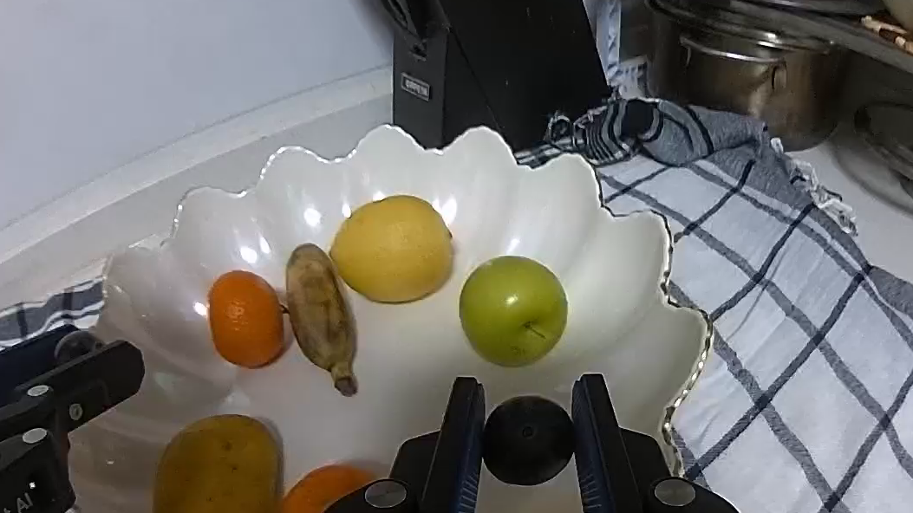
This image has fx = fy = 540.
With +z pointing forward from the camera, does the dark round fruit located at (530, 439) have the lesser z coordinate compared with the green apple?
yes
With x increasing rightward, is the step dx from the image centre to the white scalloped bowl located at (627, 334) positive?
yes
